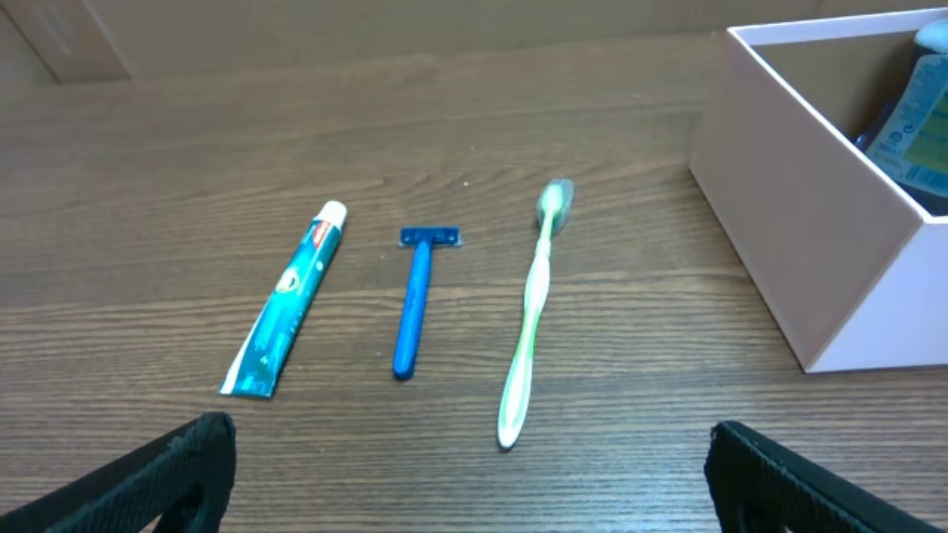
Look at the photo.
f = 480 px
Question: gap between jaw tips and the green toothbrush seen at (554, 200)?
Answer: approx 0.249 m

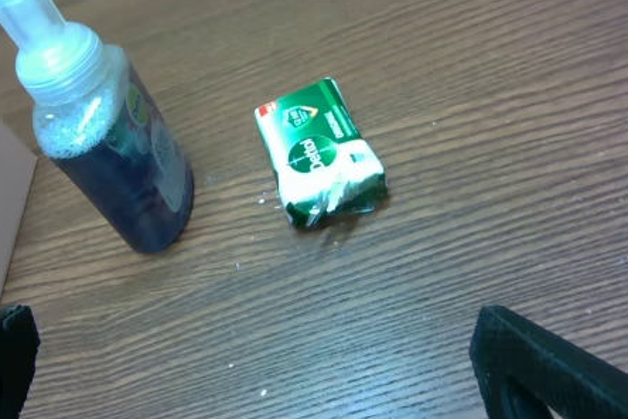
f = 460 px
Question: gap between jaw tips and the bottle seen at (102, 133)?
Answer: approx 0.144 m

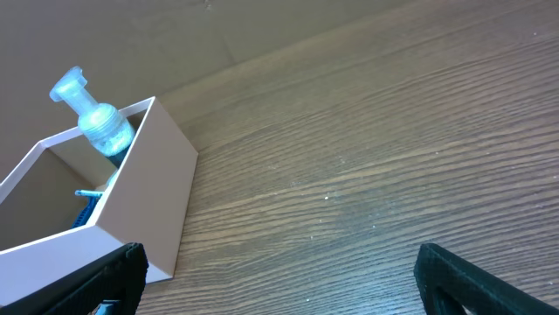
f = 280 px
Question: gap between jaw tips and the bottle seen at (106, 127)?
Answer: approx 0.284 m

